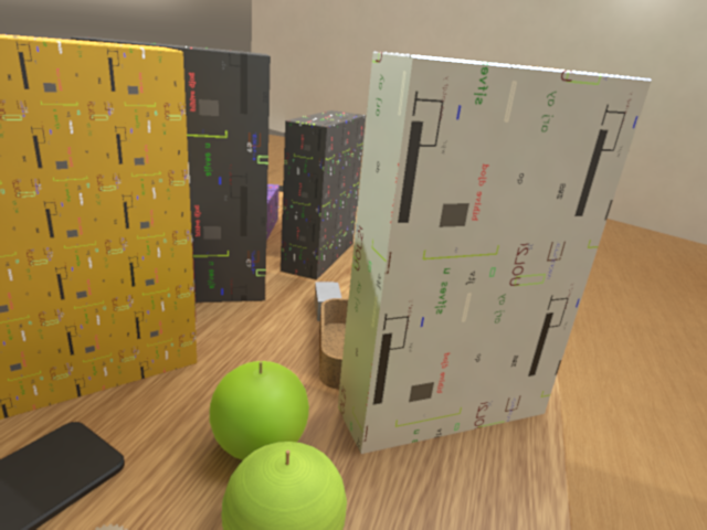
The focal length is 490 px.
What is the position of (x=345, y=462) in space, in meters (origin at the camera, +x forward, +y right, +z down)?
(0.402, -0.007, 0.163)

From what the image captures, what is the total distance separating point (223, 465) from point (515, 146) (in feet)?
1.074

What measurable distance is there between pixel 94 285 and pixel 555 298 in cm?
39.1

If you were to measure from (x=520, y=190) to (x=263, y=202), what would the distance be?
0.322 metres

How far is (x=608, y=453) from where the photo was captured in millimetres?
1381

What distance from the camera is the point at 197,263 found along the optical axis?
0.593 metres

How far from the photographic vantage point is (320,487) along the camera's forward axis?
0.968 ft

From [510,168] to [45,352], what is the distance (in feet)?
1.316

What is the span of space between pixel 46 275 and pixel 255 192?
244 millimetres

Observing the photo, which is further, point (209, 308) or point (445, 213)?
point (209, 308)

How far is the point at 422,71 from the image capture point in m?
0.290

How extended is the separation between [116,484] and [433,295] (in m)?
0.275

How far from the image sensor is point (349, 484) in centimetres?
38.2

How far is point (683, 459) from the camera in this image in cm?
138.4

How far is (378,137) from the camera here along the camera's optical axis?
33.6cm

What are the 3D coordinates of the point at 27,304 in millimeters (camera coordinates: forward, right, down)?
(386, -259, 31)

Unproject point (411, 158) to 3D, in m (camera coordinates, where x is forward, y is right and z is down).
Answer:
(0.312, 0.037, -0.068)

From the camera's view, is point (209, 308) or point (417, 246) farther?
point (209, 308)

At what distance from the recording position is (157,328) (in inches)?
18.14

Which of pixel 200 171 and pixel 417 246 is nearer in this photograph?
pixel 417 246

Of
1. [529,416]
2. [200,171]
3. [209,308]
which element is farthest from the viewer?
[209,308]

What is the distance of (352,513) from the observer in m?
0.358

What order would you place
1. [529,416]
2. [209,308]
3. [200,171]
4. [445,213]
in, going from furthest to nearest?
1. [209,308]
2. [200,171]
3. [529,416]
4. [445,213]
